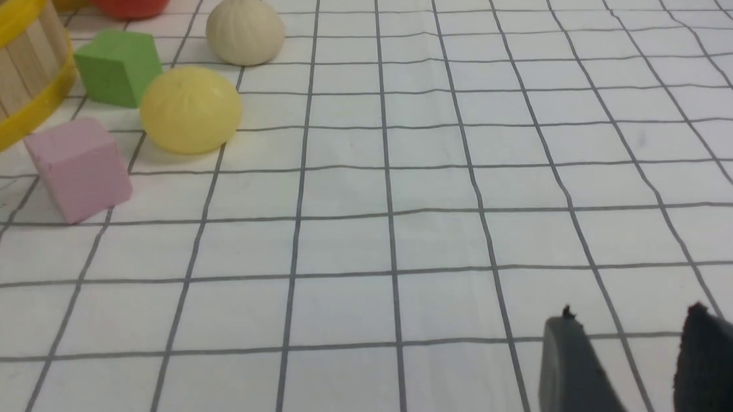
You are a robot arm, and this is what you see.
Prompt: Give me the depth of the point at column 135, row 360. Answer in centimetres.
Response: 24.9 cm

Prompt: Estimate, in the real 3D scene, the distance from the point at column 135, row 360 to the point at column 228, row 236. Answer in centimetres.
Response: 7.5 cm

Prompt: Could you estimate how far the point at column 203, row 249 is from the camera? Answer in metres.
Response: 0.295 m

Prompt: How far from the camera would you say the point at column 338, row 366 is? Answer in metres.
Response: 0.244 m

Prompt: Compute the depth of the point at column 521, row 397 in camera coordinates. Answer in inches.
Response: 9.1 in

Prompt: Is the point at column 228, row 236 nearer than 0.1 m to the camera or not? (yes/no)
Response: No

